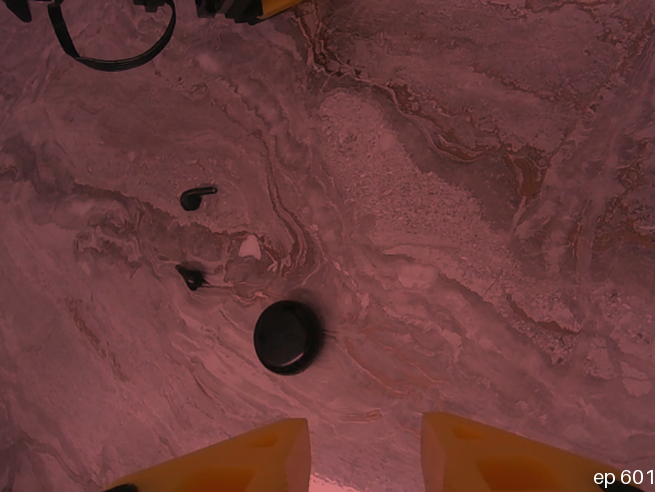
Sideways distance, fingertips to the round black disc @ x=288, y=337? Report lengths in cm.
Left 4.7 centimeters.

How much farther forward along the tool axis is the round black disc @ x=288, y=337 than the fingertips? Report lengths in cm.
16.2 centimeters.

